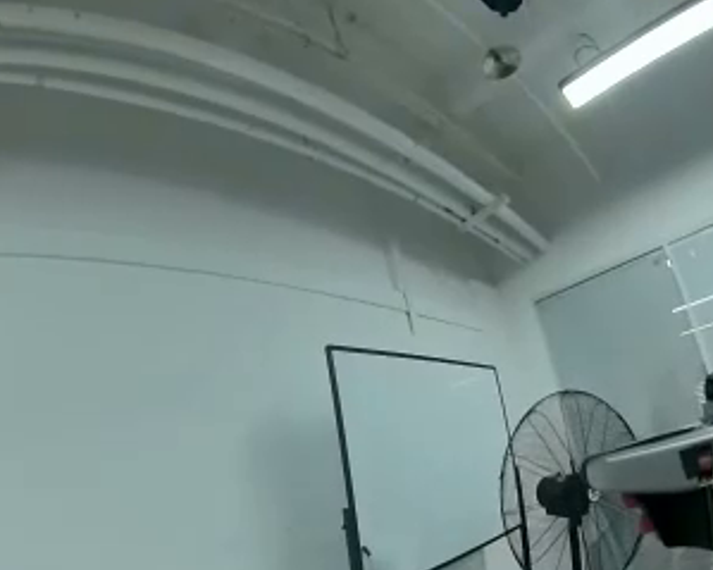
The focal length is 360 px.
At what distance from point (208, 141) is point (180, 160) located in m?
0.262

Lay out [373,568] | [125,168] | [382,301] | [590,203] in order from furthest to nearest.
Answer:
[590,203] > [382,301] > [125,168] > [373,568]

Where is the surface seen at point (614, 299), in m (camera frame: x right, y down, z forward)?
(1.869, -0.013, 2.484)

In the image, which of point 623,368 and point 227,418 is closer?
point 227,418

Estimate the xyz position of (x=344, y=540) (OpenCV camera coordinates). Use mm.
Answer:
(-18, 1008, 1196)

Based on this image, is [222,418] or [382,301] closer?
[222,418]

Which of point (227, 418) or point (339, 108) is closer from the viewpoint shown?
point (227, 418)

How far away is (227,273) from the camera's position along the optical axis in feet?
5.001

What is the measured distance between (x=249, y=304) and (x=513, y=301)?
2.361 meters

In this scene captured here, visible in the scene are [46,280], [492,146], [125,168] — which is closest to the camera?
[46,280]

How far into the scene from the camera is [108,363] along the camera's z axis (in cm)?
101.0

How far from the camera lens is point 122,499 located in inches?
31.64

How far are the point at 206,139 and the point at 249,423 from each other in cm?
155.5

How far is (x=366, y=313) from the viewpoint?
76.93 inches

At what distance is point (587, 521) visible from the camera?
1.105 m

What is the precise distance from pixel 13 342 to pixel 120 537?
2.385ft

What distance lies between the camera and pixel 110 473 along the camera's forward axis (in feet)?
2.714

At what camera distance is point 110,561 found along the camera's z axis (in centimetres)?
67.6

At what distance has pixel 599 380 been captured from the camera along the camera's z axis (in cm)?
238.1

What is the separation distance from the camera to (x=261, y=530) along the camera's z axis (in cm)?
101.9

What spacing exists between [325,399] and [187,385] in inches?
23.93

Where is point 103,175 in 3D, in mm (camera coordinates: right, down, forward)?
(-1057, -555, 1412)

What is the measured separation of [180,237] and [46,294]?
1.973ft
